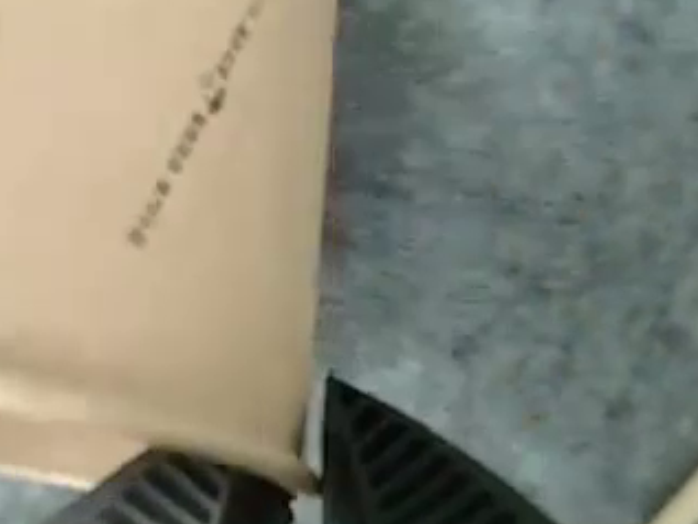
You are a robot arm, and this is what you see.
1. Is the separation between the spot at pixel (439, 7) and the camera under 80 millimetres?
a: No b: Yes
a
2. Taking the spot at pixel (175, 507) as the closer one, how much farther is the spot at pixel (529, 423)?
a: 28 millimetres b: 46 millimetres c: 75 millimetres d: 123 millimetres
c
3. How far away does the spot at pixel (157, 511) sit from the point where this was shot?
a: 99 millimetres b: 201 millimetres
a
